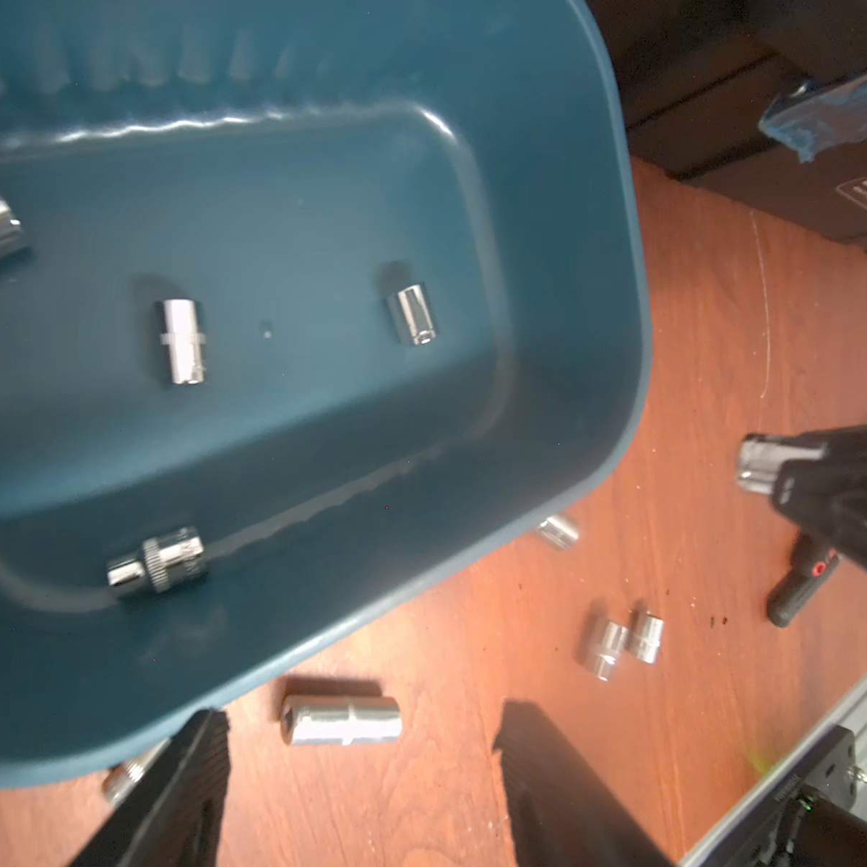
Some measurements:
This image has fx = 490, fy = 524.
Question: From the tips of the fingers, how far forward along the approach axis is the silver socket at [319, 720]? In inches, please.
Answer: 2.3in

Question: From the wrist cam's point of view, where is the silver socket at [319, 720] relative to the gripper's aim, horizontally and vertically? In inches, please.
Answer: Left: 0.8in, down: 3.4in

